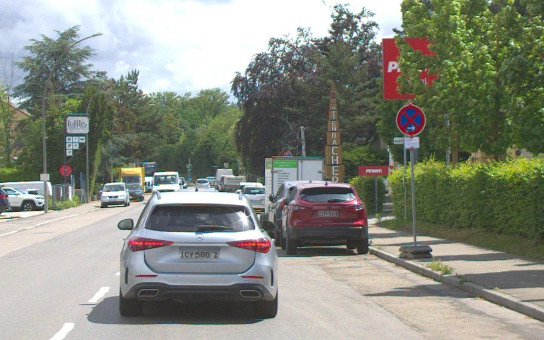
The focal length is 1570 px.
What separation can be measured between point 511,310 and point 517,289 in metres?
1.98

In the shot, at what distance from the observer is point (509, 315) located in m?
18.7

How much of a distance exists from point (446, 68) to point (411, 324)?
27.8 m

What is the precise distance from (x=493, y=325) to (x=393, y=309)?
258 cm

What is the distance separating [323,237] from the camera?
1350 inches

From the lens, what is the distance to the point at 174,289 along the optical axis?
16.7 metres

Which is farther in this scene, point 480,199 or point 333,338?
point 480,199

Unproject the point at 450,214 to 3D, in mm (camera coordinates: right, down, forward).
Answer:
(5025, 1260, 44634)

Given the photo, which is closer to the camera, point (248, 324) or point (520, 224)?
point (248, 324)

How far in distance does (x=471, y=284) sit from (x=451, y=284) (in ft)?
6.82

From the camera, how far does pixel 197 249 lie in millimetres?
16849

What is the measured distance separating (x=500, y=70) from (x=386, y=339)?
2184cm

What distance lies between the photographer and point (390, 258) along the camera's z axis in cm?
3283

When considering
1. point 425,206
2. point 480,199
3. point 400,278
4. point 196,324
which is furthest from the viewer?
point 425,206

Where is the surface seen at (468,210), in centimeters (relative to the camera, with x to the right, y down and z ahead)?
(521, 106, 4193)

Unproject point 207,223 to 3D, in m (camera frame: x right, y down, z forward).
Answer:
(-0.70, 0.57, 16.93)

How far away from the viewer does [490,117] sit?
38113 millimetres

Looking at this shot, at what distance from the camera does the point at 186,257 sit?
16570mm

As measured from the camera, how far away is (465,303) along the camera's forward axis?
67.6 feet

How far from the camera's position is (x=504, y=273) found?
25.0m

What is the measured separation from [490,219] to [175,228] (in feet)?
76.1

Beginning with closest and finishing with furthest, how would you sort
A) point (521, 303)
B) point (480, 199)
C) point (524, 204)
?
point (521, 303) → point (524, 204) → point (480, 199)

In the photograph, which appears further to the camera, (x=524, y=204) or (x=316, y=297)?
(x=524, y=204)
